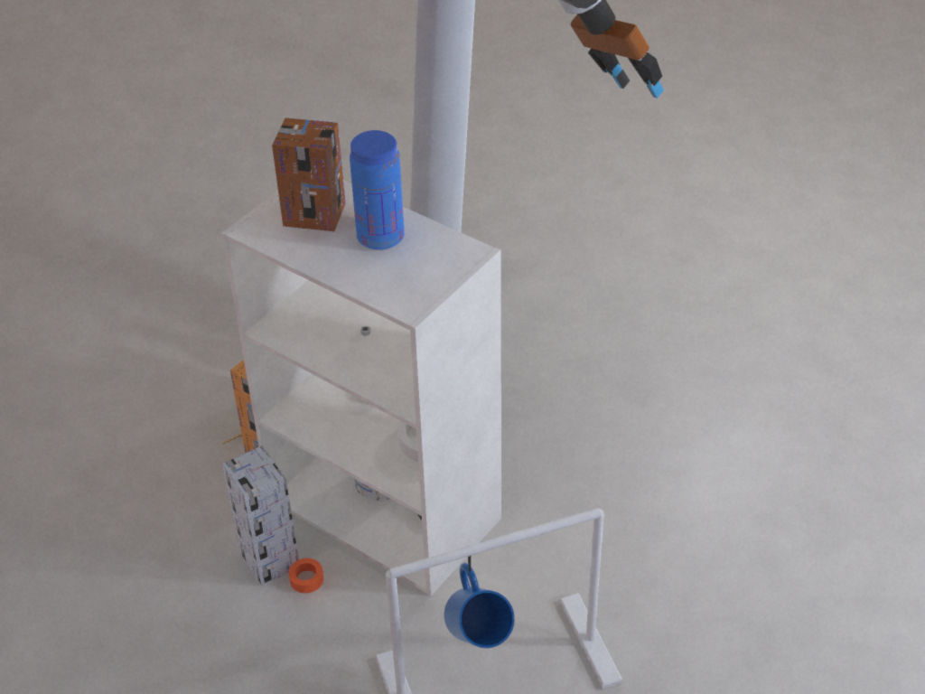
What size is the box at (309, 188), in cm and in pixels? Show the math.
Physical span ~ 14.6 cm
Opposite edges: (303, 119), (314, 229)
Span in the image = sqrt((314 - 303)**2 + (229 - 119)**2) = 111 px
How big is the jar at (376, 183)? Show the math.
Physical span ~ 15.7 cm
Opposite edges: (373, 130), (380, 249)
Span in the image = sqrt((380 - 373)**2 + (249 - 130)**2) = 119 px
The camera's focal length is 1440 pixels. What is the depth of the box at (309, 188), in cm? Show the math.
Distance = focal length * physical span / span in the image = 1440 * 14.6 / 111 = 189.4 cm
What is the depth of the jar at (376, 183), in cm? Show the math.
Distance = focal length * physical span / span in the image = 1440 * 15.7 / 119 = 190.0 cm
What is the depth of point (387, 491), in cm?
205.6
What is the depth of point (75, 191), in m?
2.888
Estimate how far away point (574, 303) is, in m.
2.616
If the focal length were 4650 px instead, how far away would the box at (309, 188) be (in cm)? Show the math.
Distance = focal length * physical span / span in the image = 4650 * 14.6 / 111 = 611.6 cm
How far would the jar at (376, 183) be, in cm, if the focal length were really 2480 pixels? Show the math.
Distance = focal length * physical span / span in the image = 2480 * 15.7 / 119 = 327.2 cm
